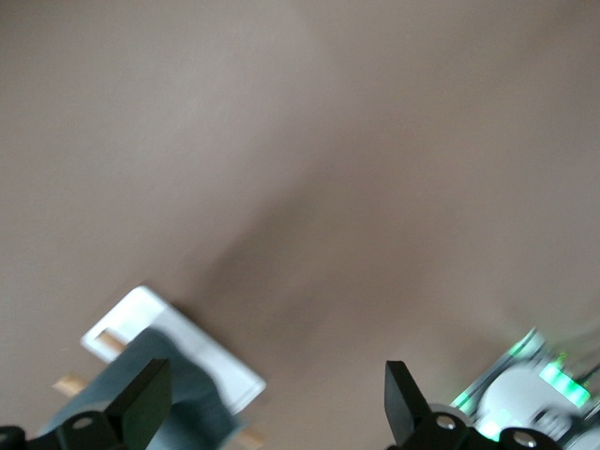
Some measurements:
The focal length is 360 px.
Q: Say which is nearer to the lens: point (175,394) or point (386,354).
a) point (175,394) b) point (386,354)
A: a)
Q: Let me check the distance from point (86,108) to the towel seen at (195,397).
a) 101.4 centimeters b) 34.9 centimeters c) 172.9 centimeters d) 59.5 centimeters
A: b)
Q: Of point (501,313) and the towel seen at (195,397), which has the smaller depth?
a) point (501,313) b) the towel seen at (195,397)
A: b)
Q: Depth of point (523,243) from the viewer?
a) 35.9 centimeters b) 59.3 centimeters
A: b)
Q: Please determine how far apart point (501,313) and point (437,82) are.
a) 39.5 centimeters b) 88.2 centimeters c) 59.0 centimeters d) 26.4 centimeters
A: a)
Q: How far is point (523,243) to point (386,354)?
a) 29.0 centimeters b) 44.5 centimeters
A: a)
